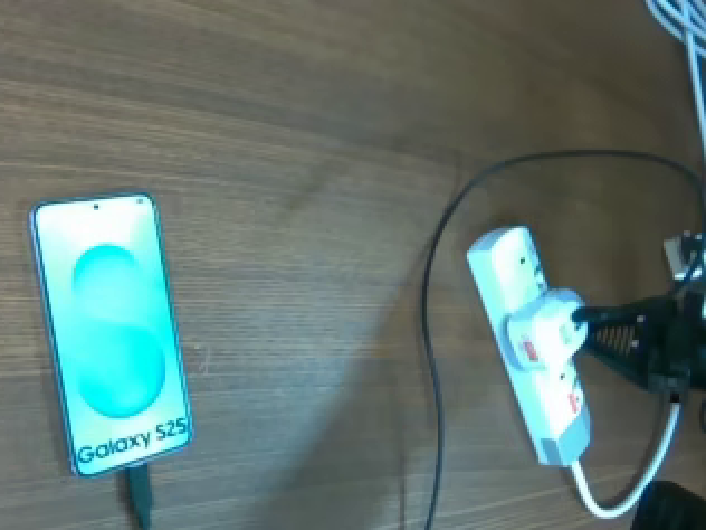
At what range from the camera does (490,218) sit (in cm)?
60.0

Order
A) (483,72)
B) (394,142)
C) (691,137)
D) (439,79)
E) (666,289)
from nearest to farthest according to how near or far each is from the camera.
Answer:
(394,142) → (439,79) → (483,72) → (666,289) → (691,137)

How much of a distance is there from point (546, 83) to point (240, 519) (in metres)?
0.459

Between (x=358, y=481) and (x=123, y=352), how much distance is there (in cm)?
19.6

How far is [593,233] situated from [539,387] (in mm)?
184

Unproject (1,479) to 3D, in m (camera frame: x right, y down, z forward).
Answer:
(-0.173, 0.105, 0.341)

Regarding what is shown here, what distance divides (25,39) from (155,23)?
7.7 centimetres

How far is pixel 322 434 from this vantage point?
18.64 inches

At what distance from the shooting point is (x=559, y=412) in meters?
0.601

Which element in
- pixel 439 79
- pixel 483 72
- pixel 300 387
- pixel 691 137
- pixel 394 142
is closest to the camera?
pixel 300 387

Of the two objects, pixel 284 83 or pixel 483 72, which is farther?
pixel 483 72

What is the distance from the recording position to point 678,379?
55.8cm

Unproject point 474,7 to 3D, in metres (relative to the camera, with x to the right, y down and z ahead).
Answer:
(0.099, -0.211, 0.604)

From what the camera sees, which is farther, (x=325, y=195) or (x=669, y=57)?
(x=669, y=57)

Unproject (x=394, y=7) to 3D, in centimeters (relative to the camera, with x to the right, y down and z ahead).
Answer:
(3.0, -19.1, 54.2)

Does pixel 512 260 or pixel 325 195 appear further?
pixel 512 260

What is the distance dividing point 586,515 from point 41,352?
1.670ft

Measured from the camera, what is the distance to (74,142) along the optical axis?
376 millimetres

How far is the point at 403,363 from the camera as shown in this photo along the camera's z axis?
0.525 metres

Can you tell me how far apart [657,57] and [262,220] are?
1.818 feet

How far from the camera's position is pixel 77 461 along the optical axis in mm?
361

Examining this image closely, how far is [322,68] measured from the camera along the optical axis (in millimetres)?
492

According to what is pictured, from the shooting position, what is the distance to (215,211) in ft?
1.413
